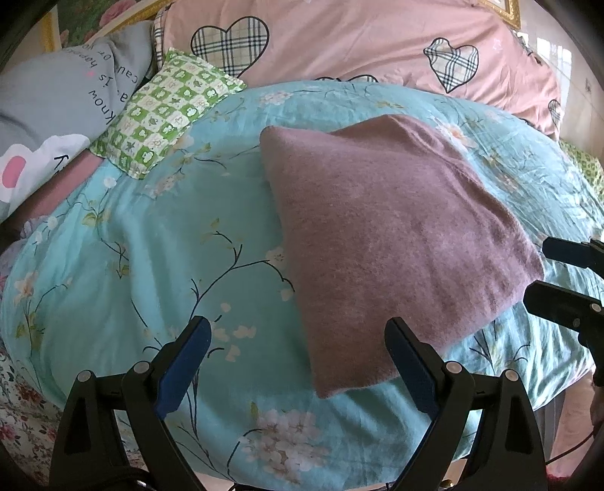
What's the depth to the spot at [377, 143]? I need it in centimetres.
Around 24.4 centimetres.
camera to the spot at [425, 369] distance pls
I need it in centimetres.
Approximately 7.2 centimetres.
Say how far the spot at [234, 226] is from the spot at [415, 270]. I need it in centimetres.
Estimated: 18.3 centimetres.
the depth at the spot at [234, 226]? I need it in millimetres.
About 244 millimetres.
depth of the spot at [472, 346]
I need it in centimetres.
About 14.2 centimetres.
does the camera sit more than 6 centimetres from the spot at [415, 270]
yes
